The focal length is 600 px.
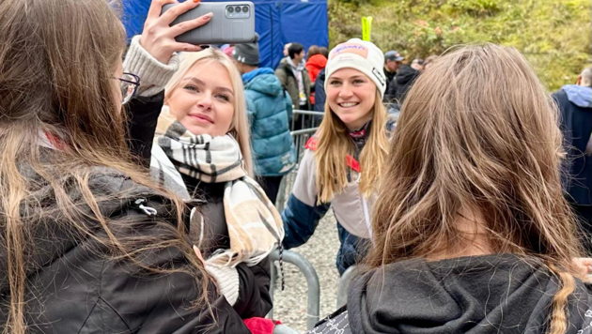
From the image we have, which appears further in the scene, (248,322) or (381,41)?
(381,41)

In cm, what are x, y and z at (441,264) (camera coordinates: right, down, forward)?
(33, 22, 134)

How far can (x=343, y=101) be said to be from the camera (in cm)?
323

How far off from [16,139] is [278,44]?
15.0m

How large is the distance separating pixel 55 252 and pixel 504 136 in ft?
3.29

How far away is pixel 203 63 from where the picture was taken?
273 centimetres

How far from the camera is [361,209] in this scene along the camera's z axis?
3.12 metres

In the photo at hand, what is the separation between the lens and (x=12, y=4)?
1.26 metres

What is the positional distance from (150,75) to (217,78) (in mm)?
820

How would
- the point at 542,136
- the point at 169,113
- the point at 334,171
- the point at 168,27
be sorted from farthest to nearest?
the point at 334,171 → the point at 169,113 → the point at 168,27 → the point at 542,136

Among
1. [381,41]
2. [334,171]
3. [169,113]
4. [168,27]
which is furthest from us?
[381,41]

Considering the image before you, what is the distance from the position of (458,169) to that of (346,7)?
2219 cm

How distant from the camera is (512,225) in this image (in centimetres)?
140

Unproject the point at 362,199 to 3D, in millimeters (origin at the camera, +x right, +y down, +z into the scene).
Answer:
(344, 168, 3092)

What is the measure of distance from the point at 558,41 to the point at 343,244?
1725cm

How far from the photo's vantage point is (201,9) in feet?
6.53

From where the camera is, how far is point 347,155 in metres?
3.16

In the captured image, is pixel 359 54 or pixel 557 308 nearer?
pixel 557 308

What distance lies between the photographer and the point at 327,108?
10.8 feet

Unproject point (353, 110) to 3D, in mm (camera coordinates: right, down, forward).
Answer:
(310, -305, 3195)

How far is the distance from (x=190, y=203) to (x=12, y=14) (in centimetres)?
92

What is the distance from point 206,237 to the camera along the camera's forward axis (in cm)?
216

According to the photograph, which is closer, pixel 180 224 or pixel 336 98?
pixel 180 224
